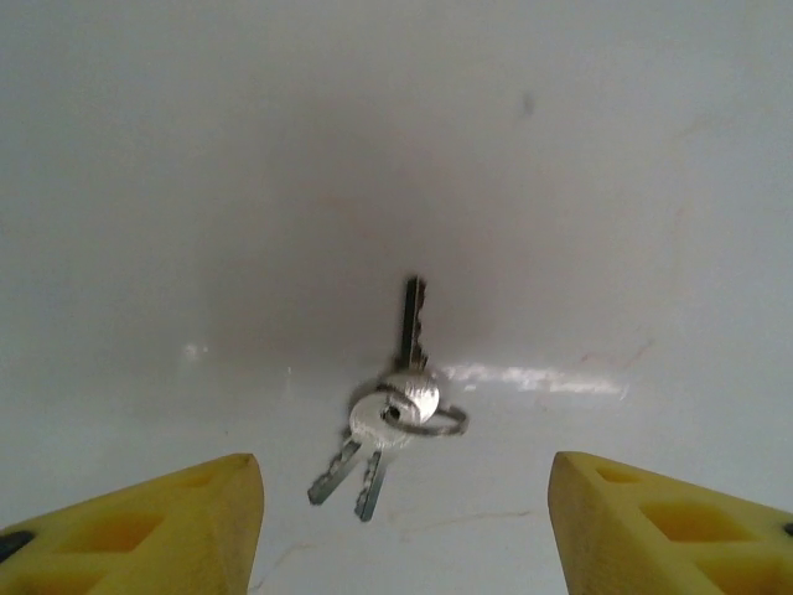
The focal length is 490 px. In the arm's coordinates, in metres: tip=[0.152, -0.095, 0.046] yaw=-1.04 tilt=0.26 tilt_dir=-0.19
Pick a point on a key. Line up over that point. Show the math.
Key: at (373, 439)
Spot straight below the gripper: (381, 395)
Offset right in the picture ~ -0.002 m
Offset up in the picture ~ -0.014 m
Picture right, in the arm's axes = (cos(yaw), sin(yaw)) = (cos(-1.04), sin(-1.04)) = (0.506, -0.862)
Picture up, in the arm's axes = (-sin(yaw), cos(yaw)) = (0.862, 0.506)
Move = offset right * picture right + offset up * picture up = -0.002 * (0.506, -0.862) + (-0.014) * (0.862, 0.506) = (-0.013, -0.005) m
New position = tip + move = (0.152, -0.095) + (-0.013, -0.005) = (0.139, -0.100) m
Length of the move = sqrt((-0.013)**2 + (-0.005)**2) = 0.014 m
Lined up before the move (within 0.02 m)? 0.014 < 0.02, so yes
